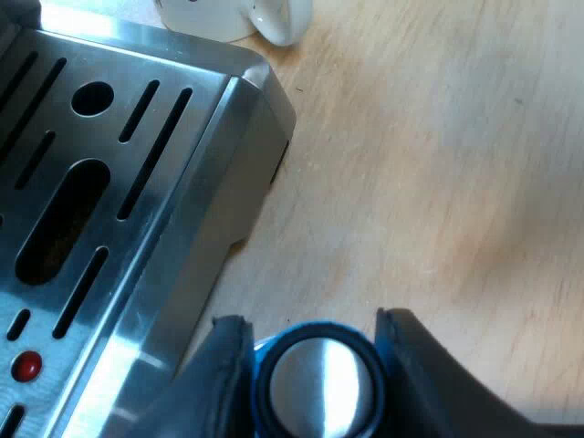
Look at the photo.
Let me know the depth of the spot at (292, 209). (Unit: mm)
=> About 278 mm.
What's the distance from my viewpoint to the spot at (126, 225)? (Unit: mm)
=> Estimated at 215 mm.
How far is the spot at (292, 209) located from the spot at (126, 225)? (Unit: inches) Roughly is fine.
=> About 4 in.
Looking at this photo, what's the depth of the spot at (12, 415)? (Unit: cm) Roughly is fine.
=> It's about 19 cm away.
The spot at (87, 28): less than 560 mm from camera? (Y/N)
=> Y
